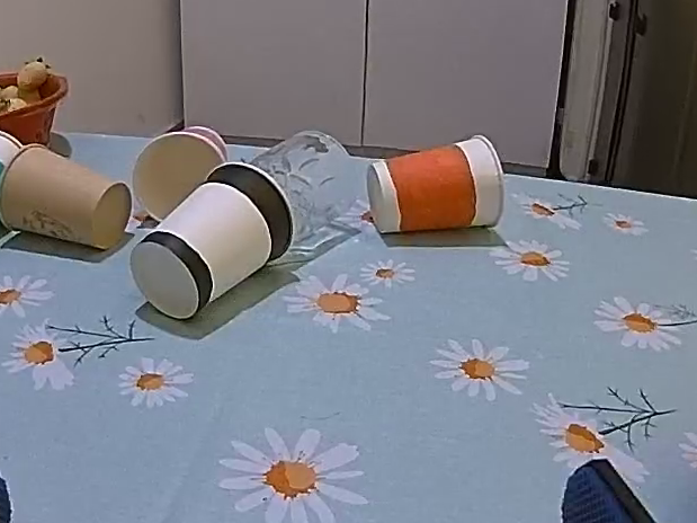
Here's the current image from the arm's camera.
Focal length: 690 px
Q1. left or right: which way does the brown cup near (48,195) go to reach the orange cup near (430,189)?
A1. Right.

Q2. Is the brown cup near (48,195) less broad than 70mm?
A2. Yep.

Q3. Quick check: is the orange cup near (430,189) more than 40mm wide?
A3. Yep.

